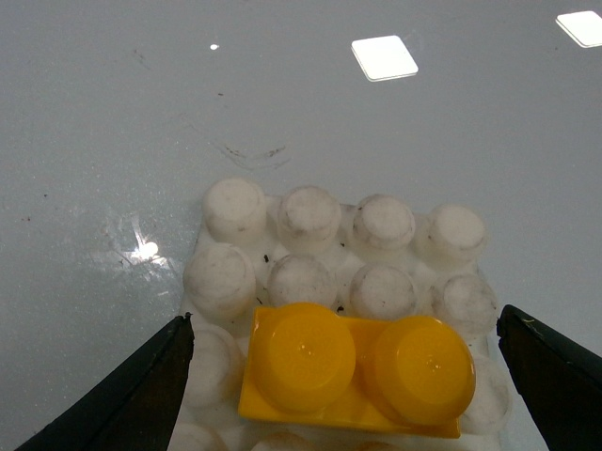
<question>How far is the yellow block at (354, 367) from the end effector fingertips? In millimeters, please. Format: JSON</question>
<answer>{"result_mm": 16}</answer>
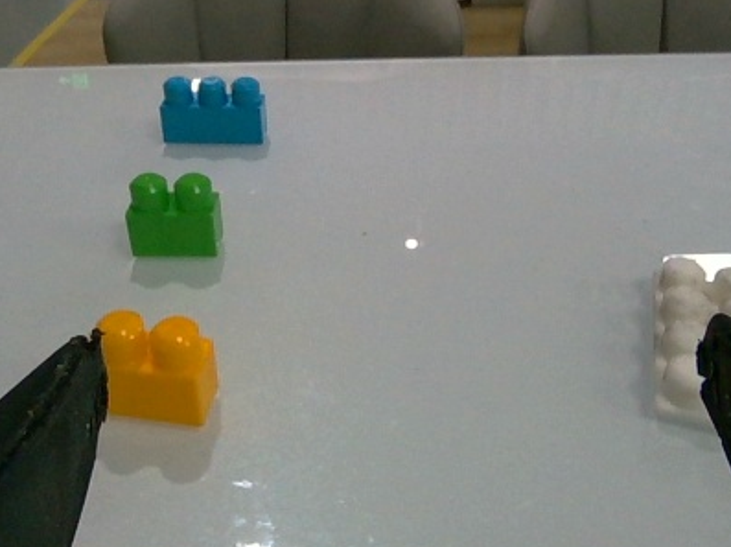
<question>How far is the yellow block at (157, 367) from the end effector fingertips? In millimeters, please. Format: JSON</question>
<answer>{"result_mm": 319}</answer>
